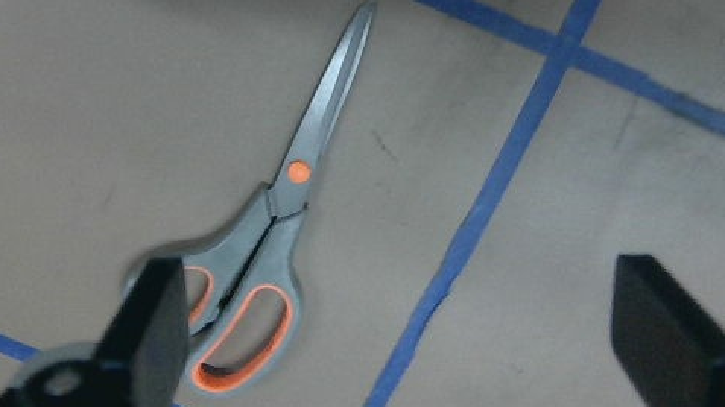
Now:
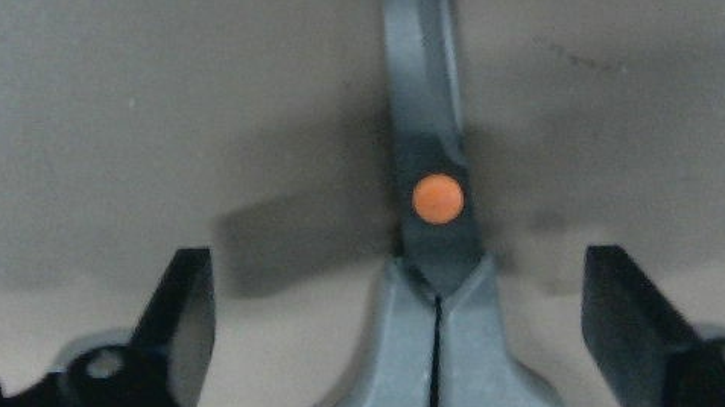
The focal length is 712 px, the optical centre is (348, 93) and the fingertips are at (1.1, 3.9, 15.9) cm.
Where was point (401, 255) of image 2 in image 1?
[270, 189]
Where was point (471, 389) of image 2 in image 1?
[267, 263]
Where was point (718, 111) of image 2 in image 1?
[429, 204]
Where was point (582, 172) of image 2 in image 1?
[364, 196]
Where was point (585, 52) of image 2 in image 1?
[389, 147]
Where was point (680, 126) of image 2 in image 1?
[412, 202]
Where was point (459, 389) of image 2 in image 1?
[262, 260]
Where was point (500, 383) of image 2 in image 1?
[280, 267]
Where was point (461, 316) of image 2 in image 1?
[281, 228]
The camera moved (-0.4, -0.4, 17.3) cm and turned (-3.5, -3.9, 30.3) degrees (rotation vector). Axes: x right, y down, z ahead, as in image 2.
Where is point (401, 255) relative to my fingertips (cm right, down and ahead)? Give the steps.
In image 1: (270, 189)
Lens distortion: small
Without the rotation = (270, 189) rotated by (3.5, 3.9, -30.3) degrees = (364, 160)
Parallax in y = 160 - 255 = -95 px
Pixels from centre = 160 - 93 = 67 px
Depth = (focal length * move down - pixels from centre * move ahead) / parallax = (712 * (-0.4) - 67 * 17.3) / (-95) = (-284.8 - 1159.1) / (-95) = -1443.9 / (-95) = 15.2 cm
Right of the camera = (x - centre x) * depth / focal length = (401 - 348) * 15.2 / 712 = 1.1 cm
Down from the camera = (y - centre y) * depth / focal length = (255 - 93) * 15.2 / 712 = 3.5 cm
Offset = (right, down, depth) - fingertips = (1.1, 3.5, 15.2) - (1.1, 3.9, 15.9) = (0.0, -0.4, -0.7) cm
If I closed now, would that point be between the fingertips? yes
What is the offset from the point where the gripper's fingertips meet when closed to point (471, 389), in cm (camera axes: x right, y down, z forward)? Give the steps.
In image 1: (267, 263)
Lens distortion: small
Without the rotation = (267, 263) rotated by (3.5, 3.9, -30.3) degrees = (398, 224)
Parallax in y = 224 - 389 = -165 px
Pixels from centre = 224 - 93 = 131 px
Depth = (focal length * move down - pixels from centre * move ahead) / parallax = (712 * (-0.4) - 131 * 17.3) / (-165) = (-284.8 - 2266.3) / (-165) = -2551.1 / (-165) = 15.5 cm
Right of the camera = (x - centre x) * depth / focal length = (471 - 348) * 15.5 / 712 = 2.7 cm
Down from the camera = (y - centre y) * depth / focal length = (389 - 93) * 15.5 / 712 = 6.4 cm
Offset = (right, down, depth) - fingertips = (2.7, 6.4, 15.5) - (1.1, 3.9, 15.9) = (1.6, 2.5, -0.4) cm
If I closed now, would that point be between the fingertips? no
